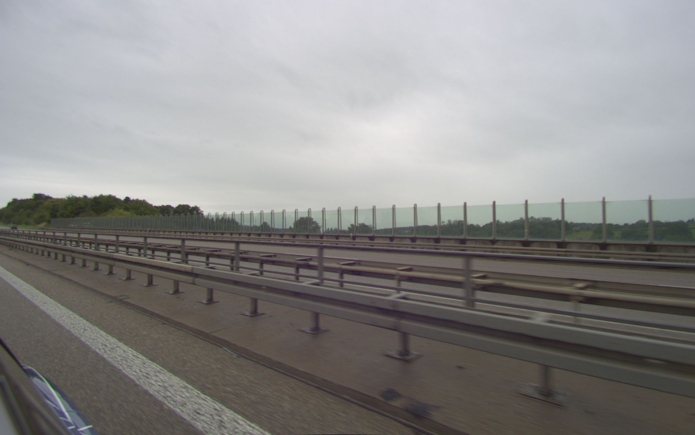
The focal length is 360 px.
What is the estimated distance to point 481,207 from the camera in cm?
2466

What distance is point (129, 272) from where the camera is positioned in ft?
33.5

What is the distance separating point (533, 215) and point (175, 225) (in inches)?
1980

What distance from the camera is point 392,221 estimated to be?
29254 millimetres

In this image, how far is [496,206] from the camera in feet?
78.7

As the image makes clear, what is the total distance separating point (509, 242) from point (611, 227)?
17.7ft

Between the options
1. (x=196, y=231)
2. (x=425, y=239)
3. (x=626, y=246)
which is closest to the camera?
(x=626, y=246)

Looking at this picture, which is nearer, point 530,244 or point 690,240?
point 690,240

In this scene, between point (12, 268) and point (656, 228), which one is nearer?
point (12, 268)

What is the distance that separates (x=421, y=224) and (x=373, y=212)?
469 cm

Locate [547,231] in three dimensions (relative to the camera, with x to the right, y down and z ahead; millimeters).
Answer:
(12459, 915, 21859)

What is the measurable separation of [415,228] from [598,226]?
38.1 ft

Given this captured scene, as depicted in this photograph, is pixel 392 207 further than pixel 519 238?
Yes

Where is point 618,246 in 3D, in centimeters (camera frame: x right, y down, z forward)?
(1497, 158, 1953)

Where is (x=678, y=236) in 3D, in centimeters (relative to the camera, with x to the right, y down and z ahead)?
(1691, 100, 1817)

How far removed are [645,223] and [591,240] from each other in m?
2.56

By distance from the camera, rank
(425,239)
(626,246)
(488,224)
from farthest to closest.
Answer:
(425,239), (488,224), (626,246)

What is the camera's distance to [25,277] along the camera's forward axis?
1004 cm

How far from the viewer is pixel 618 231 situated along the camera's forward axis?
1968 centimetres

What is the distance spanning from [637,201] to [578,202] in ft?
8.70

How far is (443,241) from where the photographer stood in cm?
2621

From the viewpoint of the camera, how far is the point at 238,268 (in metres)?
13.1

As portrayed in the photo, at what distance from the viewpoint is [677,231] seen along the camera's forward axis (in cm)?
1812
